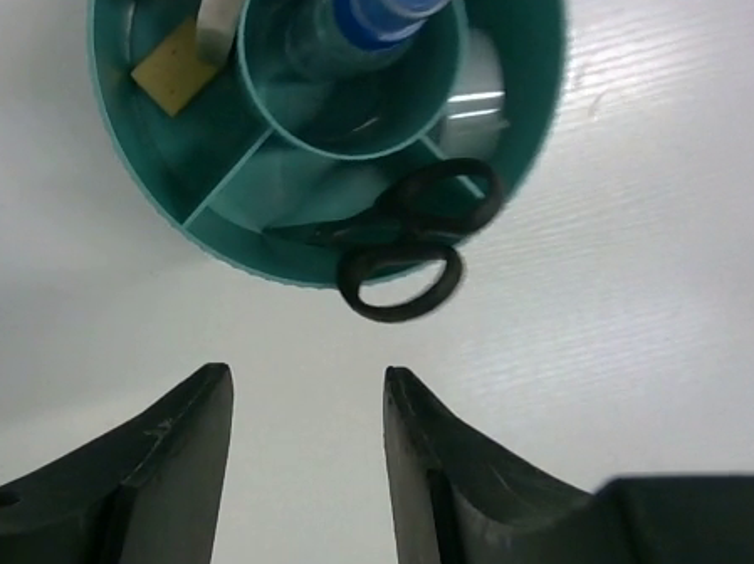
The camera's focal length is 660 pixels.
- Which way should I push the scissors to get it closer to the eraser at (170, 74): right or left, from the camera's view?
a: right
b: left
- b
- Wiping the photo from its left edge toward its right edge, which gets reached sooner, the eraser or the blue-capped bottle at (365, 12)?
a: the eraser
b: the blue-capped bottle
- a
- If objects were handed over in order from the top of the image to the bottom, which of the scissors or the eraser would be handed over first?
a: the scissors
b: the eraser
- b
